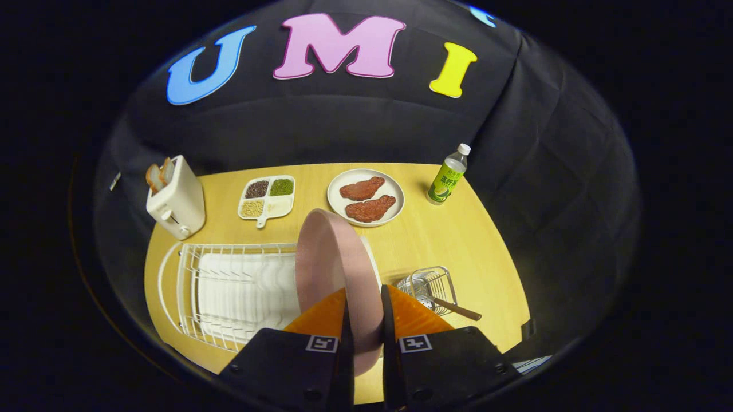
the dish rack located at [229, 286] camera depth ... 27.5 centimetres
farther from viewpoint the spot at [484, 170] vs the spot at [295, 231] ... the spot at [484, 170]
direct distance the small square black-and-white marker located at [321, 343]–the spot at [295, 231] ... 37.1 centimetres
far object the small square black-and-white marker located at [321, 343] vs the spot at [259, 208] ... the spot at [259, 208]
